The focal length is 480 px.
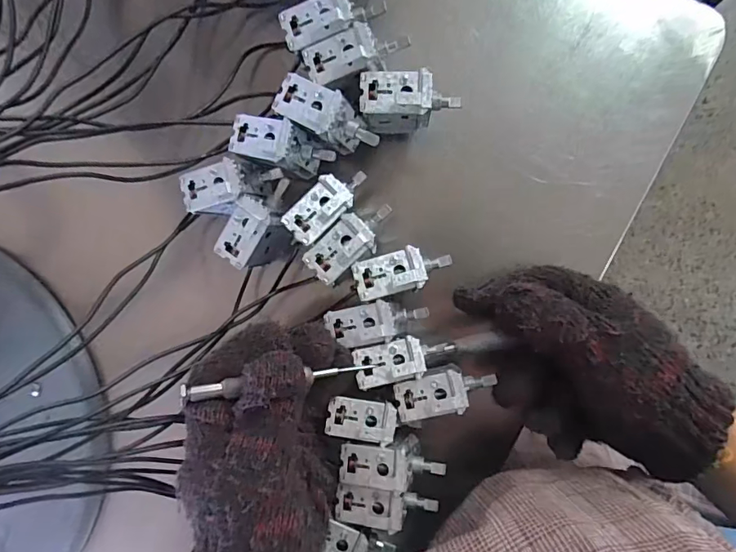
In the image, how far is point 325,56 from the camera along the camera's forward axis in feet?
0.843

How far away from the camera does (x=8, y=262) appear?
1.137 ft

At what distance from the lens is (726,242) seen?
1.155 metres

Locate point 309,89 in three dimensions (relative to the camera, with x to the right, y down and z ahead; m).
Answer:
(-0.031, -0.098, 0.249)

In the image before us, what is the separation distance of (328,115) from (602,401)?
0.652 ft

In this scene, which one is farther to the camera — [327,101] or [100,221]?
[100,221]

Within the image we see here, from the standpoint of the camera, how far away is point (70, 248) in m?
0.587

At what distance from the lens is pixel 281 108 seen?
0.253 meters

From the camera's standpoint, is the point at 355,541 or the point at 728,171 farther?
the point at 728,171

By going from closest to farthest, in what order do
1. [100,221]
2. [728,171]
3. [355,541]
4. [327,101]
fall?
[327,101] → [355,541] → [100,221] → [728,171]

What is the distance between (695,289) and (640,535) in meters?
1.198

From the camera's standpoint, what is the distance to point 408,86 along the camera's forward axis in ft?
0.827

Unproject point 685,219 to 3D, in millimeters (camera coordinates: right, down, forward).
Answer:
(777, -139, 1165)

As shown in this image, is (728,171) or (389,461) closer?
(389,461)

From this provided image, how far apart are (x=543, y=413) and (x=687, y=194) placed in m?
1.165

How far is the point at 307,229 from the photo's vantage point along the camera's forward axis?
10.28 inches

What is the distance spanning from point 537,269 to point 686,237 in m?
1.137

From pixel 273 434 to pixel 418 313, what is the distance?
4.05 inches

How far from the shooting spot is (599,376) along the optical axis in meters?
0.233

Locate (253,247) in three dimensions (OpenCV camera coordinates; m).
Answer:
(-0.064, -0.016, 0.268)

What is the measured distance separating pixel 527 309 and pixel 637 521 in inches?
4.16

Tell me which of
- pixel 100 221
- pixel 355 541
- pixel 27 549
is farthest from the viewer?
pixel 100 221

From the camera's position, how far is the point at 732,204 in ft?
3.755
